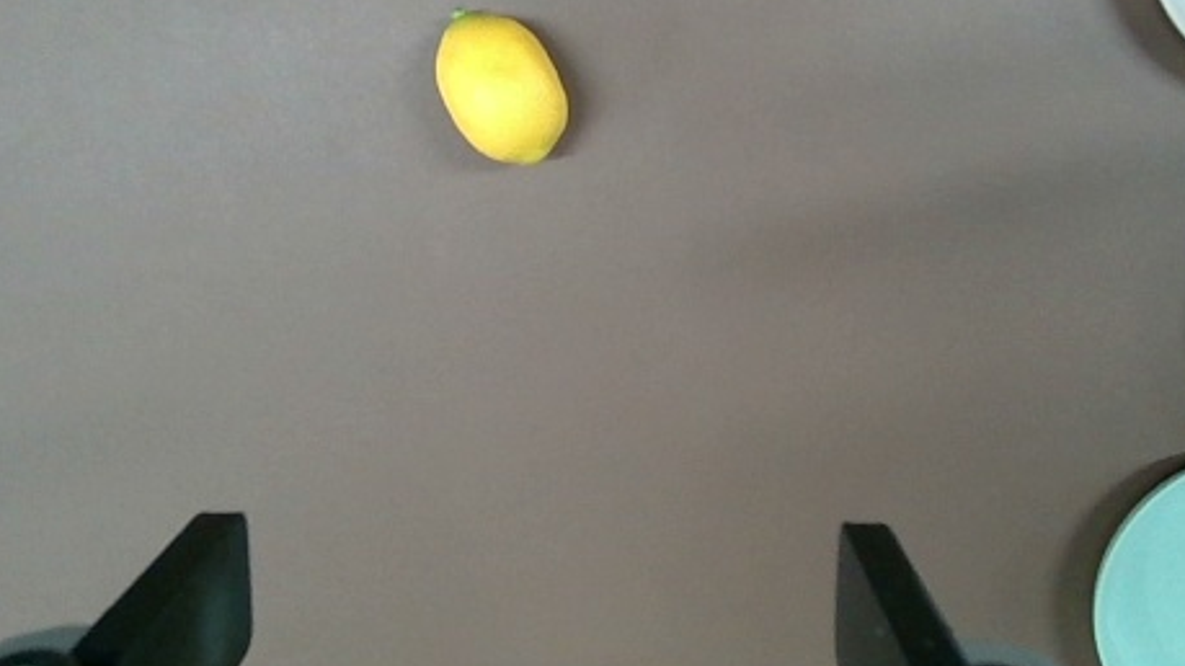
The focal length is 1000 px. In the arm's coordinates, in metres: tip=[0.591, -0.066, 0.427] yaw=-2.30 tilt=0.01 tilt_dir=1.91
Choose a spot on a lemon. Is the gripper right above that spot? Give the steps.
Lemon: pixel (499, 78)
Spot straight below the gripper: (593, 231)
Gap right in the picture ~ -0.047 m
Gap up in the picture ~ 0.090 m
Picture right, in the arm's axes = (cos(yaw), sin(yaw)) = (cos(-2.30), sin(-2.30)) = (-0.666, -0.746)
Picture up, in the arm's axes = (-sin(yaw), cos(yaw)) = (0.746, -0.666)
Move = gap right * picture right + gap up * picture up = -0.047 * (-0.666, -0.746) + 0.090 * (0.746, -0.666) = (0.098, -0.025) m
New position = tip + move = (0.591, -0.066) + (0.098, -0.025) = (0.689, -0.091) m
Distance to move = sqrt(0.098**2 + (-0.025)**2) = 0.101 m
Lined up (within 0.02 m)? 0.101 >= 0.02, so no
